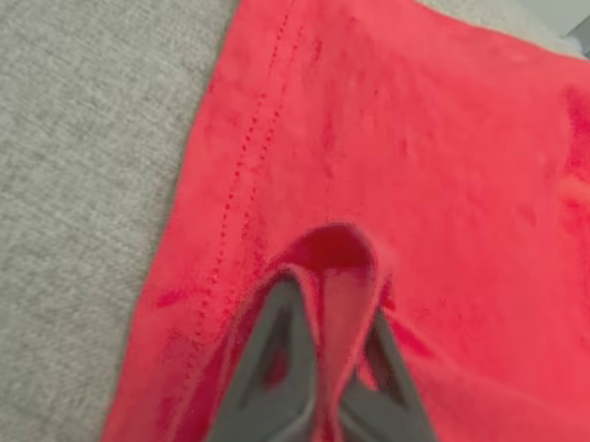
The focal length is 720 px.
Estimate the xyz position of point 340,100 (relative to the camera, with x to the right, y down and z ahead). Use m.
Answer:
(0.012, -0.030, 0.182)

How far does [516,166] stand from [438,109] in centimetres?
2.7

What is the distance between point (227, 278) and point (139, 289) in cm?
1.7

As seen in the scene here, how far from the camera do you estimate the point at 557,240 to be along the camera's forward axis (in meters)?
0.196

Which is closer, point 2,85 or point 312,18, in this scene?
point 2,85

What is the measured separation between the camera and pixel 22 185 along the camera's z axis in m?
0.125

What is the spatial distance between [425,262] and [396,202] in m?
0.016

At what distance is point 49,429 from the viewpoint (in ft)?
0.350

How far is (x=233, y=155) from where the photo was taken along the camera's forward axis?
15.5 cm

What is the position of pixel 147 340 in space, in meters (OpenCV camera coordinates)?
(-0.025, 0.020, 0.121)

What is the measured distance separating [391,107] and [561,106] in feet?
0.235

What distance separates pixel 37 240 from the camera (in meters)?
0.121

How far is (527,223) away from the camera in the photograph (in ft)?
0.624

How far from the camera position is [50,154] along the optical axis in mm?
131

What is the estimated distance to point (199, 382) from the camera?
0.118 m

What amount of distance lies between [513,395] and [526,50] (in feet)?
0.443

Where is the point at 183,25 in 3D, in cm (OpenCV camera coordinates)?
(-2.5, -4.5, 16.8)

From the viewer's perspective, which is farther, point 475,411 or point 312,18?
point 312,18

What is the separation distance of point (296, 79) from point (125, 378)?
0.302 ft

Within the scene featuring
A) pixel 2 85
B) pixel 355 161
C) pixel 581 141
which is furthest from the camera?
pixel 581 141

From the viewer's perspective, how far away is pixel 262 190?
0.503 ft

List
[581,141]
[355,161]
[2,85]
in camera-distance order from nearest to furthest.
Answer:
[2,85], [355,161], [581,141]

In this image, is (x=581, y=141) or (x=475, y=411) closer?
(x=475, y=411)
